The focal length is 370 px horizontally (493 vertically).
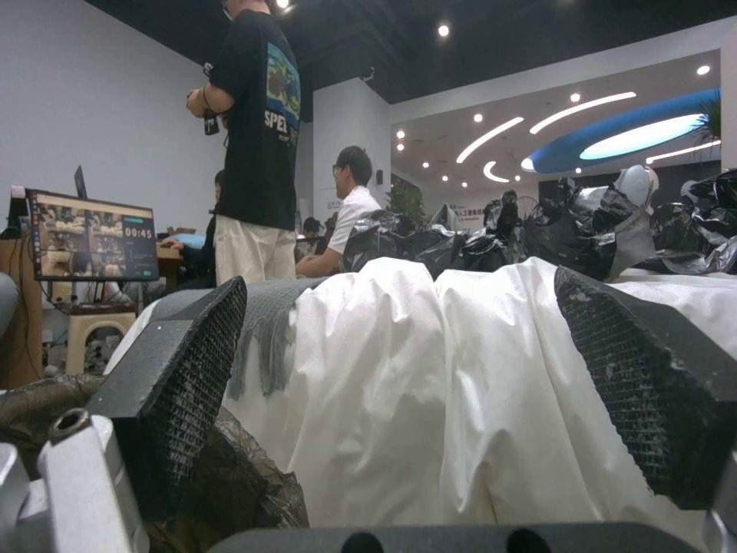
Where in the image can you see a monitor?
[92, 234]

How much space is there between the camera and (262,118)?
4.029 ft

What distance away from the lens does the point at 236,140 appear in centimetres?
124.4

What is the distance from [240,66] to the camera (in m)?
1.19

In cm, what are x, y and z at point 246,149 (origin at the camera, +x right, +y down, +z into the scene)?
(-40.7, -31.3, 123.6)

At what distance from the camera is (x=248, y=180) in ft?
4.07

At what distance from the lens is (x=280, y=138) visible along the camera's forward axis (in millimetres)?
1301

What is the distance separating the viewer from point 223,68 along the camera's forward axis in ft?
3.94

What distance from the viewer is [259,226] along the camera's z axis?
4.192ft

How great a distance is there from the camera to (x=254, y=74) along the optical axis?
3.969ft
